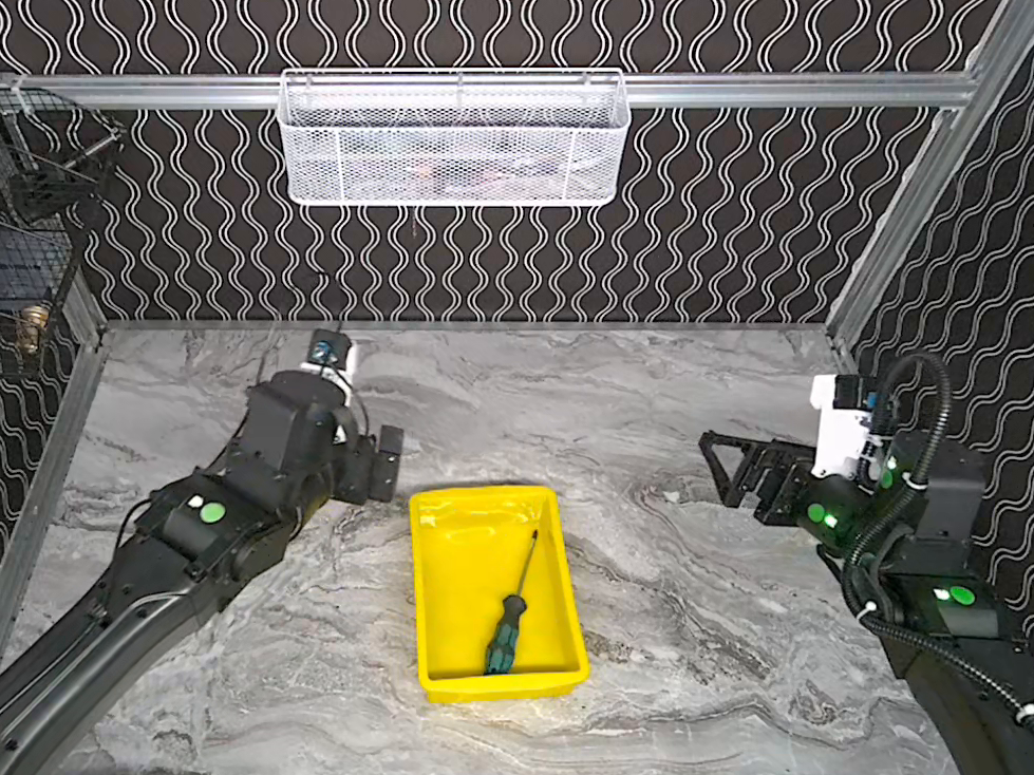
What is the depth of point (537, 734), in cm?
85.2
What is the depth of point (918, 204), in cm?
105.6
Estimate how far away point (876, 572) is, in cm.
58.8
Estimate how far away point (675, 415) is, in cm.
113.0
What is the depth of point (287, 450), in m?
0.553
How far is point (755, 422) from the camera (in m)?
1.111
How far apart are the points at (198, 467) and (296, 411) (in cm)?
10.1
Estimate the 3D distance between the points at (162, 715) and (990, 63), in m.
1.194
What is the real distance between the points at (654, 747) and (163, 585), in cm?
59.8
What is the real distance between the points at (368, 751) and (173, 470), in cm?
45.8
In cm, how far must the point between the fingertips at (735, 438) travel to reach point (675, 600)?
26.4
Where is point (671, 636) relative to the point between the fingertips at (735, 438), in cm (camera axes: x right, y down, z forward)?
-1.9, 23.5, 14.2
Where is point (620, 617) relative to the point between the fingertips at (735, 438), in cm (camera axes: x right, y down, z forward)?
-7.5, 21.7, 15.5
